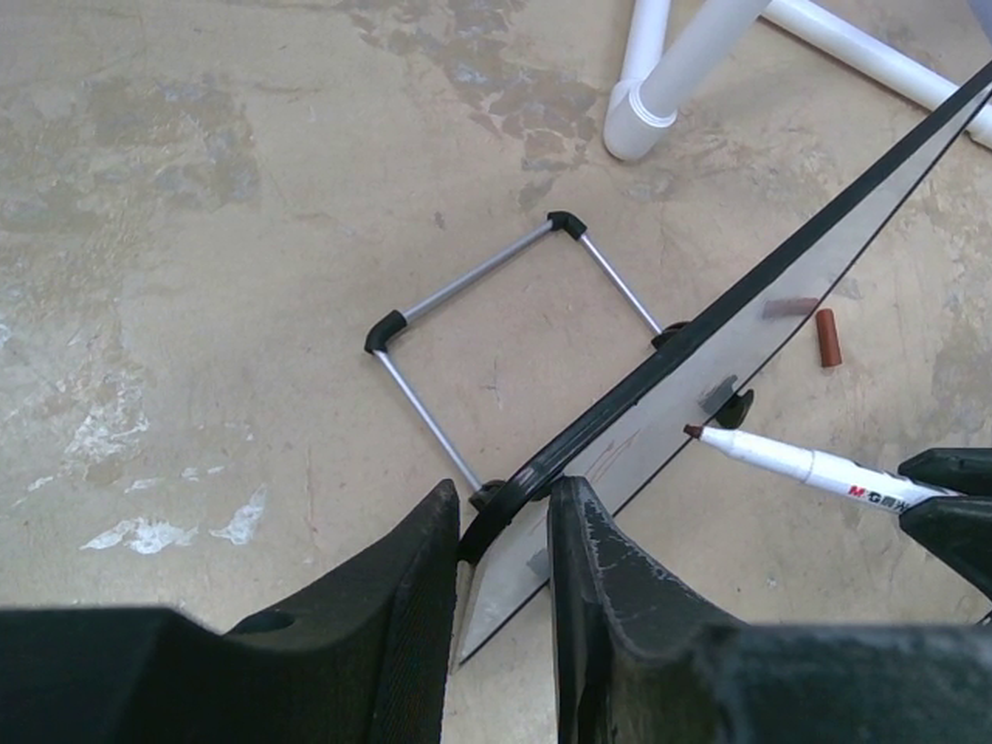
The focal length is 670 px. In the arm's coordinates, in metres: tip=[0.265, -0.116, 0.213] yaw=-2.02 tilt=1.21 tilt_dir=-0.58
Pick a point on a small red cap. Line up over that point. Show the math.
Small red cap: at (830, 338)
Spot straight below the gripper: (515, 487)
Error right in the picture ~ 0.281 m
Error up in the picture ~ 0.156 m
Picture right, in the arm's axes = (cos(yaw), sin(yaw)) = (cos(-2.02), sin(-2.02)) = (-0.434, -0.901)
Picture up, in the arm's axes = (-sin(yaw), cos(yaw)) = (0.901, -0.434)
Move = error right * picture right + error up * picture up = 0.281 * (-0.434, -0.901) + 0.156 * (0.901, -0.434) = (0.019, -0.321) m
Target = tip + move = (0.265, -0.116) + (0.019, -0.321) = (0.284, -0.437) m
Length of the move = sqrt(0.019**2 + (-0.321)**2) = 0.322 m
Lined up before moving (within 0.02 m)? 0.322 >= 0.02, so no
